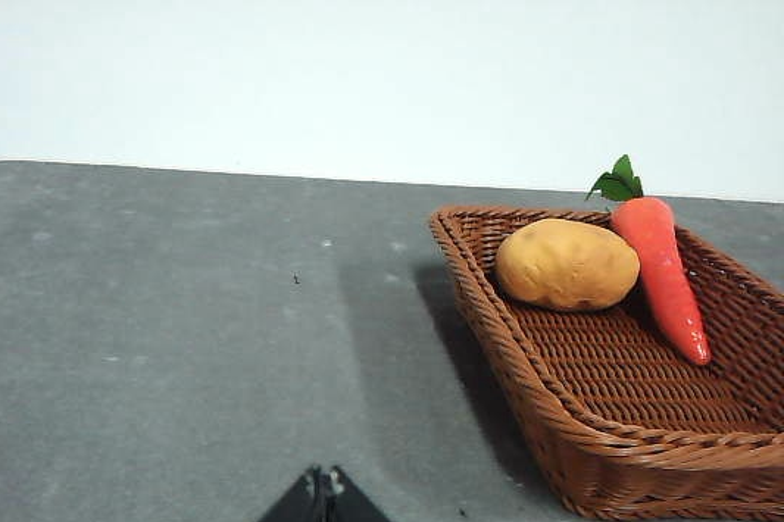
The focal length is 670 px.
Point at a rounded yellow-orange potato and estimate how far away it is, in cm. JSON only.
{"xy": [564, 265], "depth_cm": 44.1}
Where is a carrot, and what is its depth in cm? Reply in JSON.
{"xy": [642, 219], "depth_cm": 47.0}
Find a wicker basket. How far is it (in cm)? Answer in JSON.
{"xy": [634, 433], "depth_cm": 26.0}
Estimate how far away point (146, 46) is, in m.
0.677
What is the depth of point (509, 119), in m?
0.740
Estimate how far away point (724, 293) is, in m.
0.429
